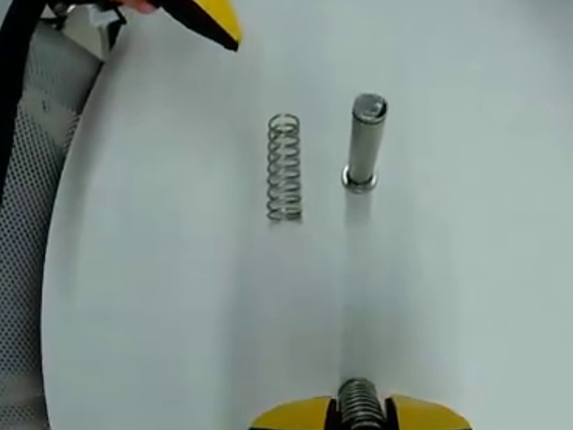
Operator: Which is the more distant of the upright spring located at (362, 418) and the loose spring located at (284, 167)?
Robot: I'd go with the loose spring.
Operator: Tell me how far it is between the upright spring located at (362, 418) and the loose spring located at (284, 167). Give it in mm. A rough figure will do.
Robot: Approximately 118 millimeters.
Operator: Determine the distance from the spot at (379, 377) to the spot at (122, 231). Give it in mm. A rough figure will do.
Robot: I get 151 millimeters.
Operator: Distance, the spot at (201, 373) to the spot at (374, 371), in mm? A rough figure will do.
Robot: It's about 79 millimeters.
